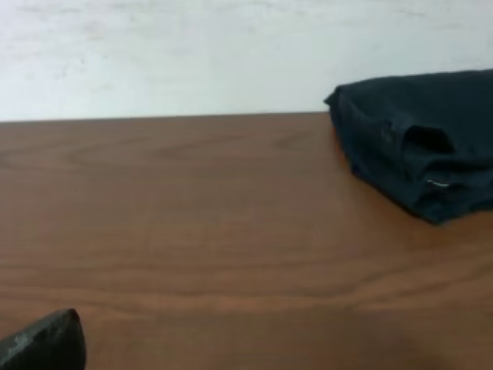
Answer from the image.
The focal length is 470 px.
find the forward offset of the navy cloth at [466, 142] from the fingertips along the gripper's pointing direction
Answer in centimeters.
Close to 36.8 centimeters.
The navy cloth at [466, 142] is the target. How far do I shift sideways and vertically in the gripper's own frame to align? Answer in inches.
It's 6.1 inches to the right and 3.6 inches down.
